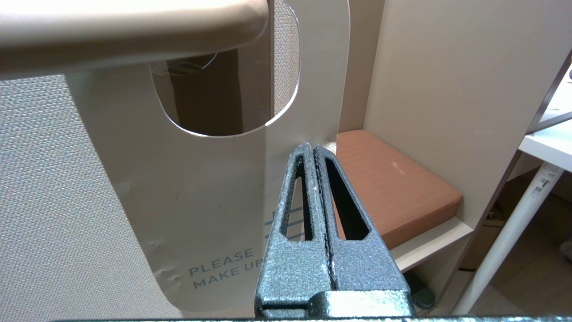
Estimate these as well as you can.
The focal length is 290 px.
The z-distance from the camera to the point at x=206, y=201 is 12.5 cm.
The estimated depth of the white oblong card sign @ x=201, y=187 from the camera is 12.1 cm.
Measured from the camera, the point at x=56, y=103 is 12.9 cm away.
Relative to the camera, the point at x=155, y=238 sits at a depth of 12.4 cm.
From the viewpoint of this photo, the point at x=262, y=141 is 12.2 cm away.
